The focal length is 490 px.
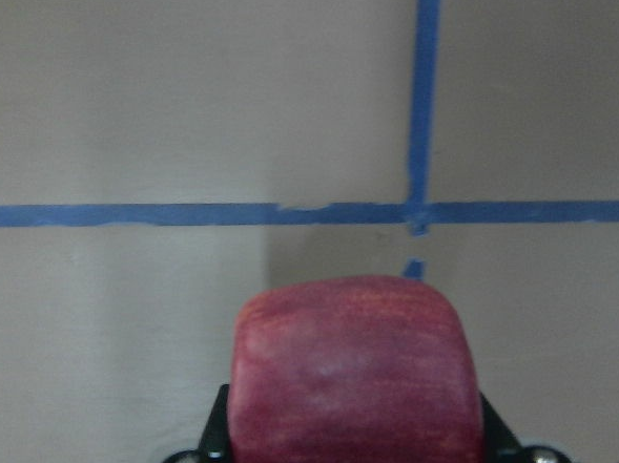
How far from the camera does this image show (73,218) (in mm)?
224

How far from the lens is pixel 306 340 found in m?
0.143

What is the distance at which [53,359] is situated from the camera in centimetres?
23.5

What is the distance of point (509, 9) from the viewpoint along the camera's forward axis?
212 mm

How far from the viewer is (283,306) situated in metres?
0.152

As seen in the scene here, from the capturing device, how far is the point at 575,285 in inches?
9.22

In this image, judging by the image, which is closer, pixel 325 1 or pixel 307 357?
pixel 307 357

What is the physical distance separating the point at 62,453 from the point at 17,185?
134 mm

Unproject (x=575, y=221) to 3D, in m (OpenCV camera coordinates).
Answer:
(0.125, -0.005, 0.229)

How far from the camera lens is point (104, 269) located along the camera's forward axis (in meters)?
0.228

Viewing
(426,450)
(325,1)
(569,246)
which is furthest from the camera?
(569,246)

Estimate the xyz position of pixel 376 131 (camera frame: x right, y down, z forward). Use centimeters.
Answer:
(3.0, -4.5, 22.0)

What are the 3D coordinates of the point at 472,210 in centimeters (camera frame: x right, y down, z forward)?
(7.6, -1.0, 22.7)

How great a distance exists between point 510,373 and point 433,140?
0.398ft

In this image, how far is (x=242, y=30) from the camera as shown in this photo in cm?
21.2

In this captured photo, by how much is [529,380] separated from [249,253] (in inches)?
5.98

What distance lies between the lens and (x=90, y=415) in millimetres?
241

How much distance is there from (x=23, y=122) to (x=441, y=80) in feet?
0.614

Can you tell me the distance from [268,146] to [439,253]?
94mm

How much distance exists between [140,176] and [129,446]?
13.5cm

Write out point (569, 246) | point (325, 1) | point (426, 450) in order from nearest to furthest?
1. point (426, 450)
2. point (325, 1)
3. point (569, 246)

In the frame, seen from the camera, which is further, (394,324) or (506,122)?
(506,122)

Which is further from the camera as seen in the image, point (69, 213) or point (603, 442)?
point (603, 442)
